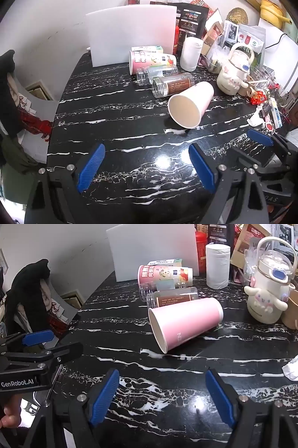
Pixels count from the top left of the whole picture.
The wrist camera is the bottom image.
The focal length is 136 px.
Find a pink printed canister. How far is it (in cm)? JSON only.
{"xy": [165, 274], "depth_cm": 37.7}
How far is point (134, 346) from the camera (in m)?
0.301
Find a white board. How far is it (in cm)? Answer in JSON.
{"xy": [153, 244], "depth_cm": 41.3}
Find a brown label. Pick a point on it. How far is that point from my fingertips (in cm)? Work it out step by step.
Where the fingertips would meet: pixel (163, 370), depth ~ 12.9 cm
Brown label: pixel (173, 299), depth ~ 30.1 cm
Forward = object depth - fingertip depth = 30.1 - 12.9 = 17.2 cm
Right of the fingertips ~ 2.4 cm
Down from the fingertips ~ -11.2 cm
Total distance = sqrt(forward**2 + right**2 + down**2) = sqrt(17.2**2 + 2.4**2 + (-11.2)**2) = 20.7 cm
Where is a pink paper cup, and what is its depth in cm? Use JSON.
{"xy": [186, 324], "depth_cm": 22.7}
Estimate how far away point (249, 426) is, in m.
0.048
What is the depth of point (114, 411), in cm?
20.8
